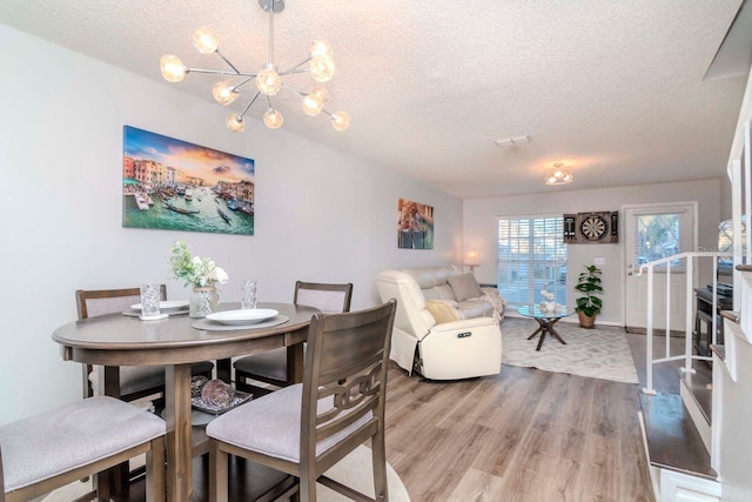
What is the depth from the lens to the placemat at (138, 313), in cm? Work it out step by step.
Edges: (122, 314), (189, 312)
True size across the view ≈ 32.9 cm
Apparent size = √((189 - 122)² + (314 - 312)²) = 67 px
Focal length ≈ 360 px
Distance = focal length × true size / apparent size = 360 × 32.9 / 67 = 176.8 cm
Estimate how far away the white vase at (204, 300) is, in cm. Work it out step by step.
Edges: (204, 286), (204, 317)
True size across the view ≈ 14.3 cm
Apparent size = 317 - 286 = 31 px
Distance = focal length × true size / apparent size = 360 × 14.3 / 31 = 166.1 cm
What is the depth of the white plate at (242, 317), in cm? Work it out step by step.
Edges: (205, 318), (278, 314)
True size across the view ≈ 29.5 cm
Apparent size = √((278 - 205)² + (318 - 314)²) = 73 px
Distance = focal length × true size / apparent size = 360 × 29.5 / 73 = 145.5 cm
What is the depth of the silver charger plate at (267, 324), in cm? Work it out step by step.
Edges: (191, 325), (289, 320)
True size across the view ≈ 38.9 cm
Apparent size = √((289 - 191)² + (325 - 320)²) = 98 px
Distance = focal length × true size / apparent size = 360 × 38.9 / 98 = 142.9 cm
